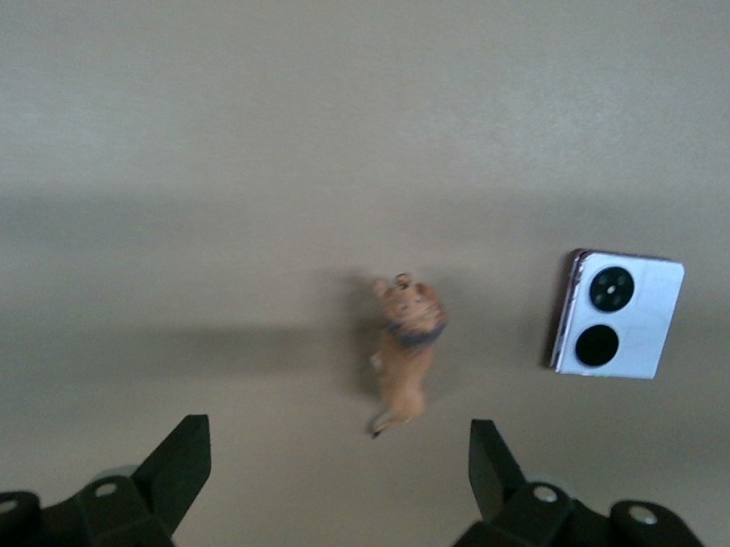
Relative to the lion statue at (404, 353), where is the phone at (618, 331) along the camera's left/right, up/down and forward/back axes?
Right 150 mm / up 5 mm / forward 56 mm
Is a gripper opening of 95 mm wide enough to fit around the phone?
Yes
